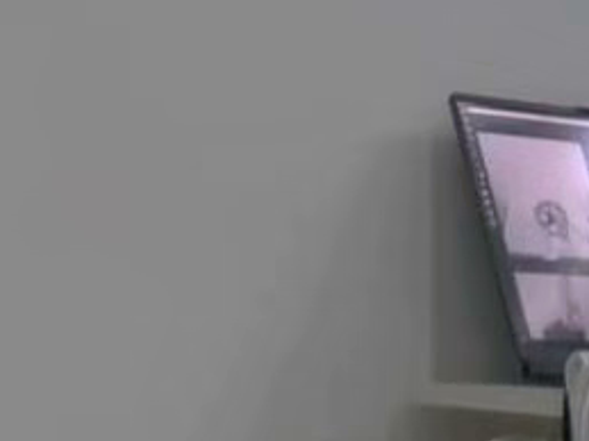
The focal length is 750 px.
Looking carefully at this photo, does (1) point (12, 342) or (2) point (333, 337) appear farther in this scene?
(2) point (333, 337)

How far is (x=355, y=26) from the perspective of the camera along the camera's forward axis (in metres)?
0.783

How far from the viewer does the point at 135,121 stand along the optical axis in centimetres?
64.5

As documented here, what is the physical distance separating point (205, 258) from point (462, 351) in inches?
11.30

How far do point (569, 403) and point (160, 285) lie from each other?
0.317 meters

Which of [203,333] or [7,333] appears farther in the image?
[203,333]

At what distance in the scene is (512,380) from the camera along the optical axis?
808mm

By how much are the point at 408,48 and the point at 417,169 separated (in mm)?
122

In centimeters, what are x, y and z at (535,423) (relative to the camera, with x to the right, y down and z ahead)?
(17.7, 15.3, 59.3)

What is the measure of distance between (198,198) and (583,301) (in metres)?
0.338

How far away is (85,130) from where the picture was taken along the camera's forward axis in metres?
0.620

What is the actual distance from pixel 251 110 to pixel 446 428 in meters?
0.354

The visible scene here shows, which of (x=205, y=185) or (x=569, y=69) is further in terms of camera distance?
(x=569, y=69)

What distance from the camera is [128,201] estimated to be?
2.062ft

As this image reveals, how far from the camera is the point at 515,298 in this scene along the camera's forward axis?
66.4 centimetres

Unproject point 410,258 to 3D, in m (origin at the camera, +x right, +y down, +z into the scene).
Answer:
(0.109, 0.038, 0.768)

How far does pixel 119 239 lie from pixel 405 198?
11.78 inches

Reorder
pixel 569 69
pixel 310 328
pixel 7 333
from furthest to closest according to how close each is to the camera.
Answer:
pixel 569 69 > pixel 310 328 > pixel 7 333

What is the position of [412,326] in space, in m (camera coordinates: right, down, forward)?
(0.111, 0.103, 0.755)

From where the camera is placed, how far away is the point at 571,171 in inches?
30.26

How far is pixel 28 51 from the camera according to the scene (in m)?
0.606

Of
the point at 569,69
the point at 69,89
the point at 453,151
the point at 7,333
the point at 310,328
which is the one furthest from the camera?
the point at 569,69

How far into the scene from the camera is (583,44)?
3.070 feet
